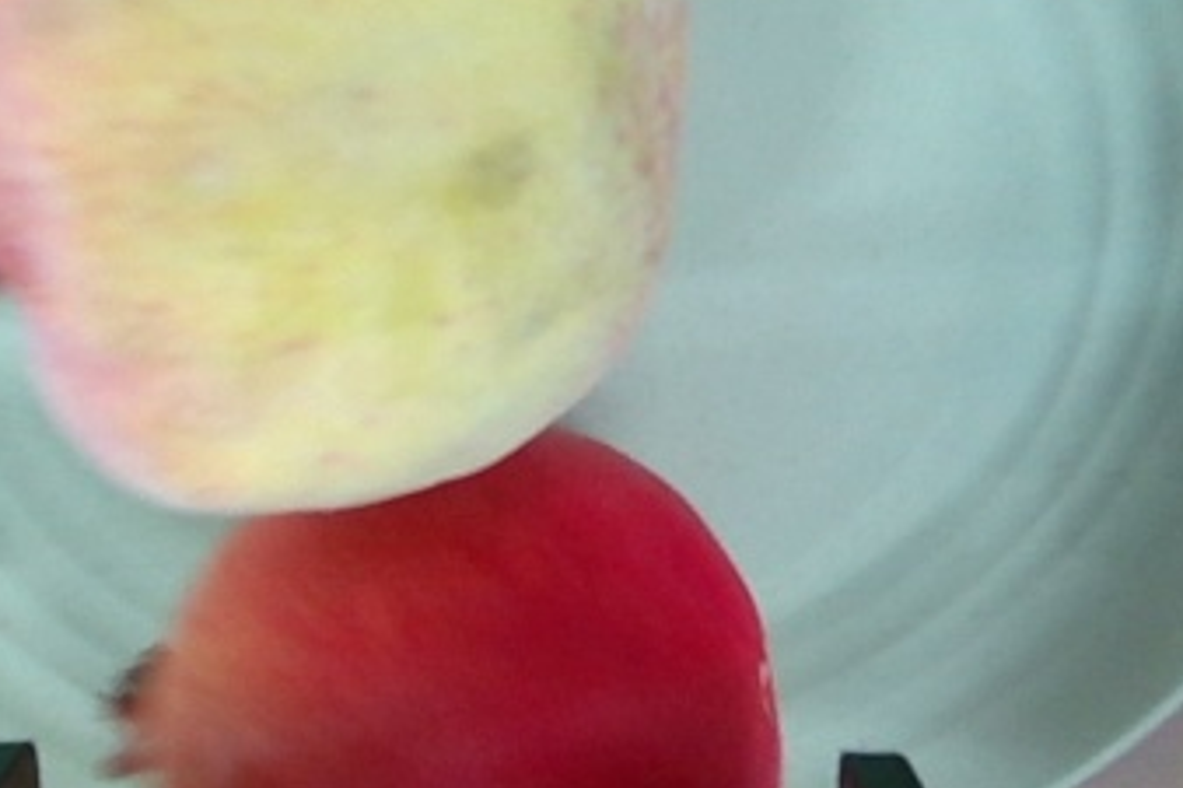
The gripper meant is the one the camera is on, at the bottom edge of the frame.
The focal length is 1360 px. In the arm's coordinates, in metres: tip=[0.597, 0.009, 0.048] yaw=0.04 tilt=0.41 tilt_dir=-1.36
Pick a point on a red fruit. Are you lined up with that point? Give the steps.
Red fruit: at (456, 730)
Going straight down, the gripper lands at: (451, 782)
Error right in the image ≈ 0.001 m
Error up in the image ≈ 0.027 m
Image right, in the arm's axes = (cos(yaw), sin(yaw)) = (cos(0.04), sin(0.04)) = (0.999, 0.040)
Image up, in the arm's axes = (-sin(yaw), cos(yaw)) = (-0.040, 0.999)
Move = error right × image right + error up × image up = 0.001 × (0.999, 0.040) + 0.027 × (-0.040, 0.999) = (0.000, 0.027) m
New position = tip + move = (0.597, 0.009) + (0.000, 0.027) = (0.597, 0.036) m
Distance to move = √(0.000² + 0.027²) = 0.027 m
Lined up (within 0.02 m)? 0.027 ≥ 0.02, so no
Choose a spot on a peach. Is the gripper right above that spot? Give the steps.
Peach: at (302, 1)
Going straight down, the gripper lands at: (451, 782)
Error right in the image ≈ -0.007 m
Error up in the image ≈ 0.102 m
Image right, in the arm's axes = (cos(yaw), sin(yaw)) = (cos(0.04), sin(0.04)) = (0.999, 0.040)
Image up, in the arm's axes = (-sin(yaw), cos(yaw)) = (-0.040, 0.999)
Move = error right × image right + error up × image up = -0.007 × (0.999, 0.040) + 0.102 × (-0.040, 0.999) = (-0.011, 0.102) m
New position = tip + move = (0.597, 0.009) + (-0.011, 0.102) = (0.586, 0.111) m
Distance to move = √((-0.011)² + 0.102²) = 0.103 m
Lined up (within 0.02 m)? 0.103 ≥ 0.02, so no
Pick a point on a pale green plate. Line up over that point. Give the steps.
Pale green plate: at (1027, 362)
Going straight down, the gripper lands at: (451, 782)
Error right in the image ≈ 0.087 m
Error up in the image ≈ 0.025 m
Image right, in the arm's axes = (cos(yaw), sin(yaw)) = (cos(0.04), sin(0.04)) = (0.999, 0.040)
Image up, in the arm's axes = (-sin(yaw), cos(yaw)) = (-0.040, 0.999)
Move = error right × image right + error up × image up = 0.087 × (0.999, 0.040) + 0.025 × (-0.040, 0.999) = (0.086, 0.028) m
New position = tip + move = (0.597, 0.009) + (0.086, 0.028) = (0.683, 0.037) m
Distance to move = √(0.086² + 0.028²) = 0.090 m
Lined up already (within 0.02 m)? 0.090 ≥ 0.02, so no
